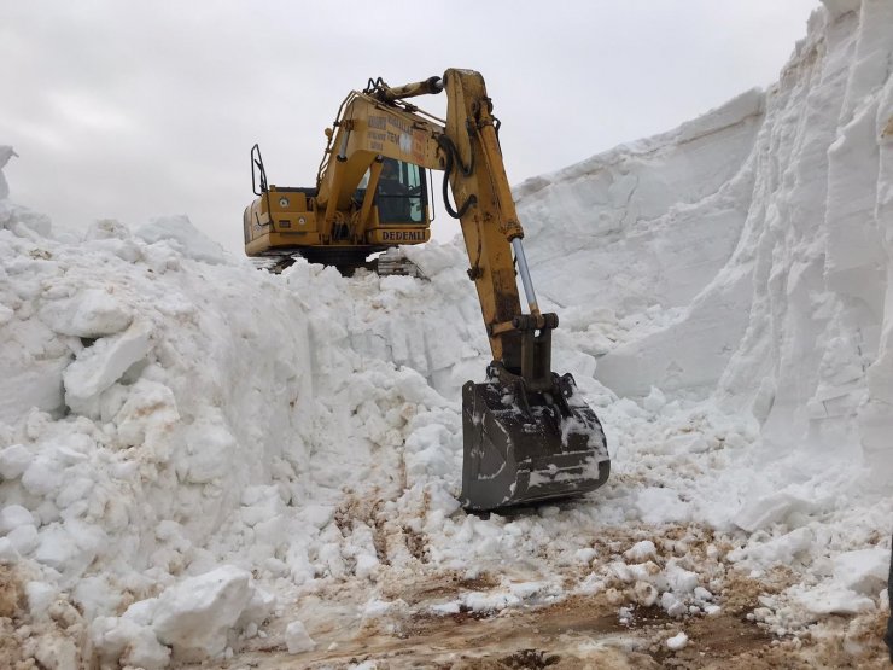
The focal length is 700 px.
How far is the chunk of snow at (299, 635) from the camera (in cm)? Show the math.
Endpoints: (298, 620), (298, 653)
True size ≈ 14.9 cm
Apparent size = 653 - 620 = 33 px
Depth = focal length · true size / apparent size = 700 · 14.9 / 33 = 316.1 cm
